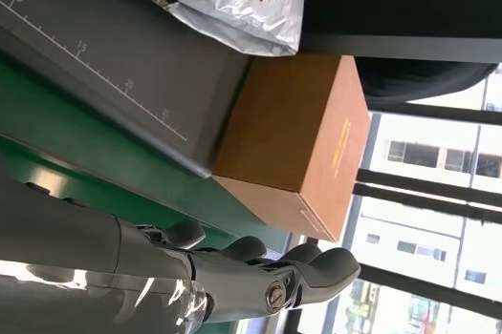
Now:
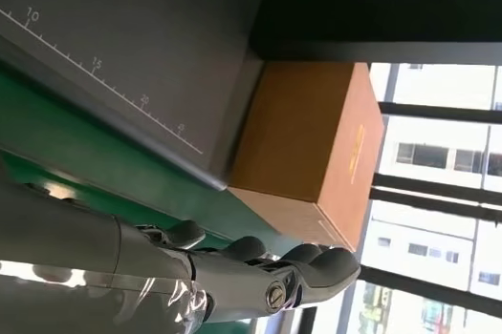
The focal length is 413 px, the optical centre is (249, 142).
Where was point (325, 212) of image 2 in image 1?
[308, 202]
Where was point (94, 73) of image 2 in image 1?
[80, 57]
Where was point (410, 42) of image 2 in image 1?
[395, 36]
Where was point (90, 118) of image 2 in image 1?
[75, 101]
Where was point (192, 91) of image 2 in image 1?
[178, 78]
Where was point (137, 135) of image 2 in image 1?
[121, 120]
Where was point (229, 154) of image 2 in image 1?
[213, 143]
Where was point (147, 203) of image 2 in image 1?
[132, 188]
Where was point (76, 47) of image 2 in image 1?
[62, 29]
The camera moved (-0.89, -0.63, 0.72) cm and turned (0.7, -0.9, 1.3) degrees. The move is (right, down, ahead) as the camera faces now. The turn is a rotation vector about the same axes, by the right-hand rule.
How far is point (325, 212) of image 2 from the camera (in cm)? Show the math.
Match in image 1: (308, 202)
Lens distortion: small
Without the rotation = (308, 202) rotated by (-0.7, 0.9, -1.3) degrees = (316, 206)
Parallax in x = 316 - 325 = -9 px, too small to triangulate
Estimated depth ≈ 46.2 cm
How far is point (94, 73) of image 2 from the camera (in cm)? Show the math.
Match in image 1: (80, 57)
Lens distortion: small
Without the rotation = (80, 57) rotated by (-0.7, 0.9, -1.3) degrees = (86, 67)
Parallax in x = 86 - 94 = -8 px, too small to triangulate
Estimated depth ≈ 26.5 cm
